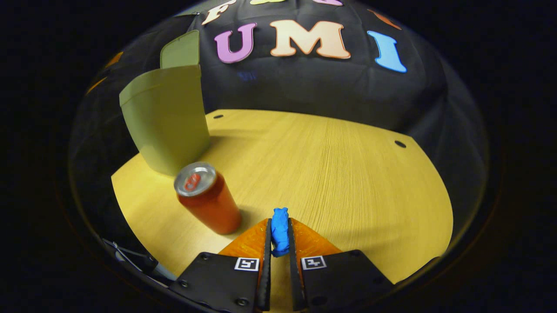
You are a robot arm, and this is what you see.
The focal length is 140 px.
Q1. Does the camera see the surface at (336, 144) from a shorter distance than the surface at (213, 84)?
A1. yes

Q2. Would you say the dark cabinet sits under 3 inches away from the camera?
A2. I can't see the dark cabinet here.

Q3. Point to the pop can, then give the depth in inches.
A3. (206, 198), 5.0 inches

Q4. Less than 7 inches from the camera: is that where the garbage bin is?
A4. no

